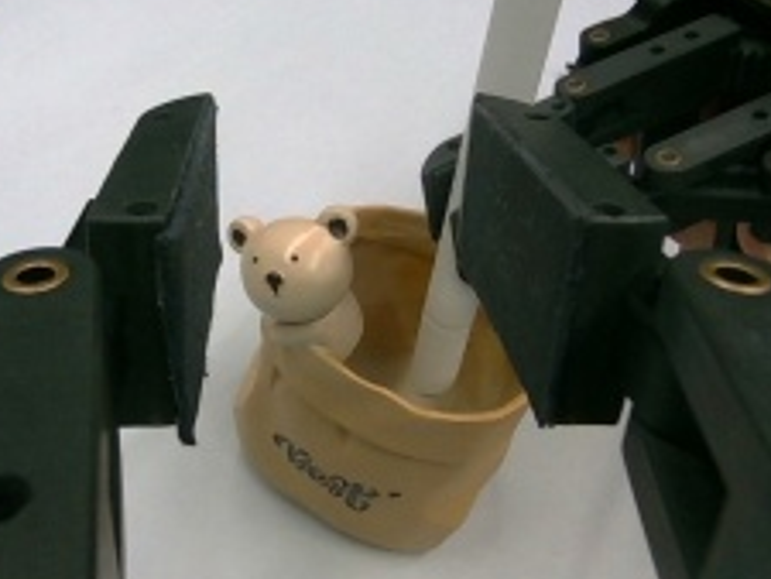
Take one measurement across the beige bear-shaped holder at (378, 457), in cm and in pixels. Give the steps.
Real size ≈ 9.9 cm
Edge pixels: (374, 205), (386, 548)
Apparent size = sqrt((386 - 374)^2 + (548 - 205)^2) = 343 px
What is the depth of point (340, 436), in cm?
19.2
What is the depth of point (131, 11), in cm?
45.4
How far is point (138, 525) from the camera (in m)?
0.23
